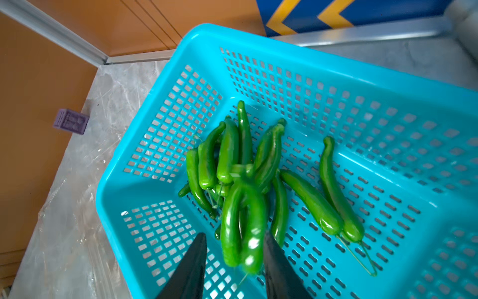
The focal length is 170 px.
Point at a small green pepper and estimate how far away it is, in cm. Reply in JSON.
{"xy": [191, 156], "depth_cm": 25.0}
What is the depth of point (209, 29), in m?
0.201
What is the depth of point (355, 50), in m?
0.228
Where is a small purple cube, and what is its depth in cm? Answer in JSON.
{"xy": [70, 120], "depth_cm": 48.2}
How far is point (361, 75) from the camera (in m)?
0.119
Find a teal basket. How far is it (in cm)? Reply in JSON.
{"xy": [400, 121], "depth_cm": 12.1}
